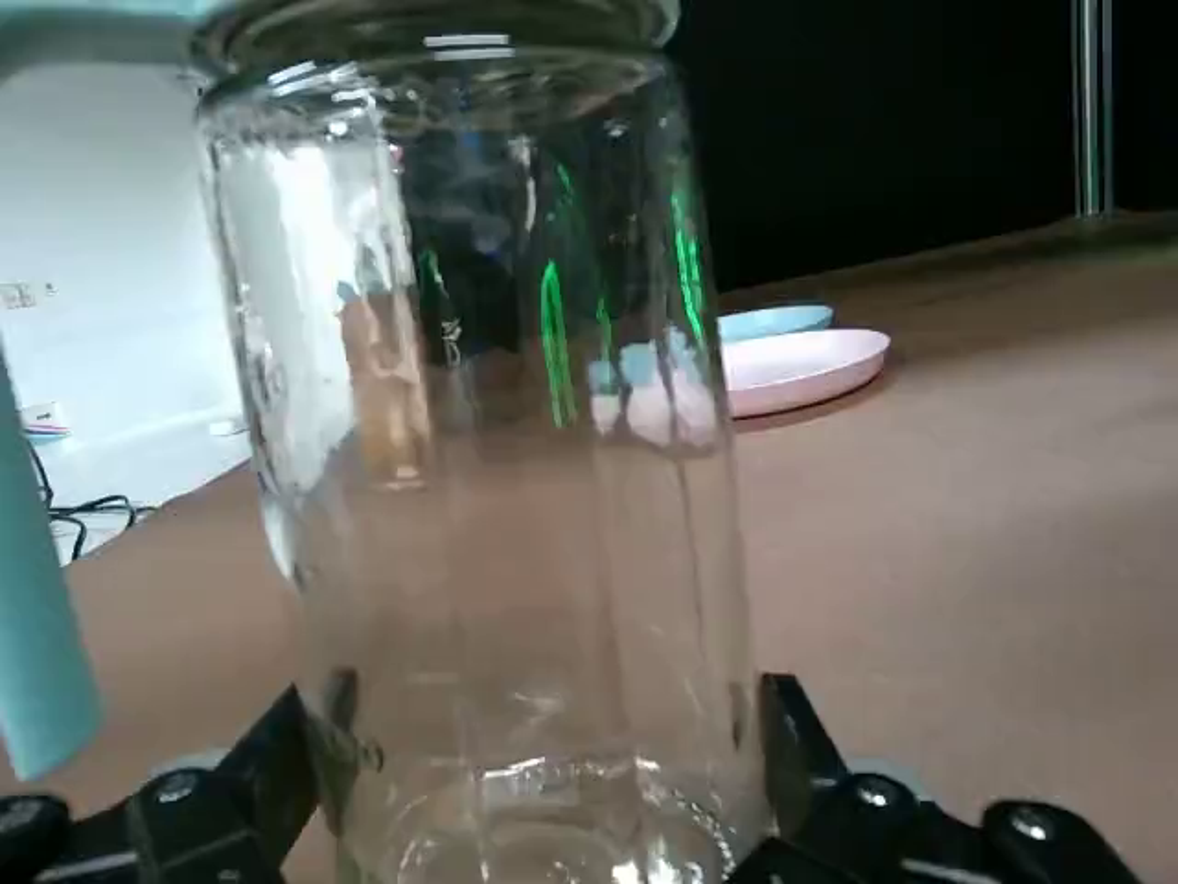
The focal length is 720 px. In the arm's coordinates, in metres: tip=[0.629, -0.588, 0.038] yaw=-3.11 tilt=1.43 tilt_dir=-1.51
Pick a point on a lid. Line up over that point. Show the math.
Lid: at (39, 608)
Spot straight below the gripper: (593, 820)
Offset right in the image ≈ -0.073 m
Offset up in the image ≈ -0.033 m, after correcting for the viewing angle (in raw pixels, the point is above the landing spot)
Image right, in the arm's axes = (cos(yaw), sin(yaw)) = (cos(-3.11), sin(-3.11)) = (-1.000, -0.032)
Image up, in the arm's axes = (-sin(yaw), cos(yaw)) = (0.032, -1.000)
Move = offset right · image right + offset up · image up = -0.073 · (-1.000, -0.032) + (-0.033) · (0.032, -1.000) = (0.072, 0.035) m
New position = tip + move = (0.629, -0.588) + (0.072, 0.035) = (0.701, -0.553) m
Length of the move = √(0.072² + 0.035²) = 0.080 m
Lined up before the move (within 0.02 m)? 0.080 ≥ 0.02, so no
